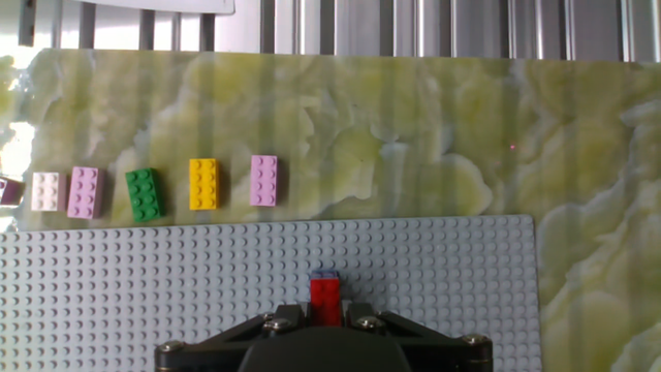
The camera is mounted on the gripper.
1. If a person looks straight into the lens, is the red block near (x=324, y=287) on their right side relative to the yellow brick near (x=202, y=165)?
No
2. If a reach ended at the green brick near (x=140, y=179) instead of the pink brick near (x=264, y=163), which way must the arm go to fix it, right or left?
Right
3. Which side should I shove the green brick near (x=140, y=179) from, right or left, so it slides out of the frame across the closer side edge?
Right
